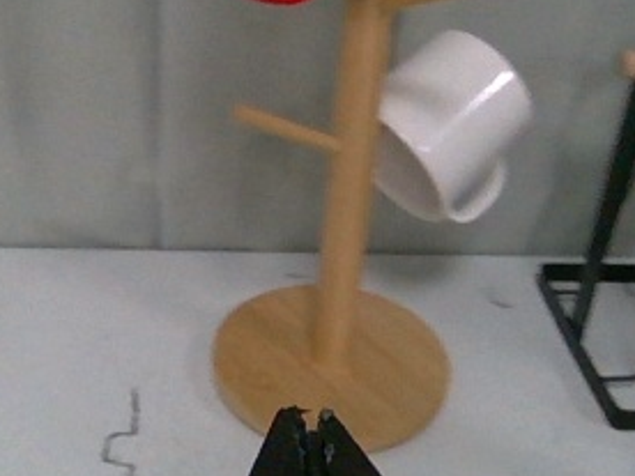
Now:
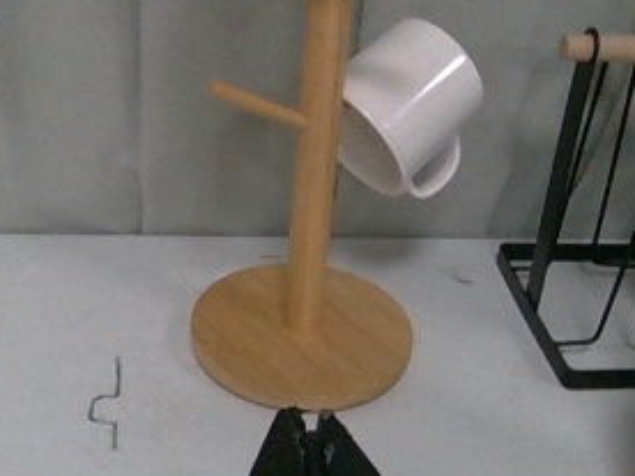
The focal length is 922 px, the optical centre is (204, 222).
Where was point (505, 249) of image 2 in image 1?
[546, 269]
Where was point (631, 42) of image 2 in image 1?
out of view
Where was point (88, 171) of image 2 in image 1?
[104, 186]
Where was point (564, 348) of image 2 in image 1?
[612, 384]
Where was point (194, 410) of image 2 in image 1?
[215, 451]
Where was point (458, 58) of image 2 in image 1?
[504, 74]
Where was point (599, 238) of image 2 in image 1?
out of view
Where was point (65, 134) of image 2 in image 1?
[80, 148]
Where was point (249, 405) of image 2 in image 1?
hidden
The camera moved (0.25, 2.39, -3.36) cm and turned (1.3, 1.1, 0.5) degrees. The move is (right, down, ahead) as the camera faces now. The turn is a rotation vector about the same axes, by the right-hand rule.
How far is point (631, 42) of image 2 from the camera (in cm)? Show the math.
In image 1: out of view, so can't triangulate
Depth by eye ≈ 45.9 cm
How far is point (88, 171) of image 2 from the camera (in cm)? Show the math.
In image 1: (104, 186)
Lens distortion: small
With the camera's turn undone = (104, 186) rotated by (-1.3, -1.1, -0.5) degrees = (86, 208)
Shift in y = 208 - 171 = 37 px
Pixels from centre = 208 - 222 = -14 px
Depth = (focal length · move down - pixels from centre · move ahead) / shift = (922 · 2.39 - (-14) · (-3.36)) / 37 = (2203.58 - 47.04) / 37 = 2156.54 / 37 = 58.3 cm
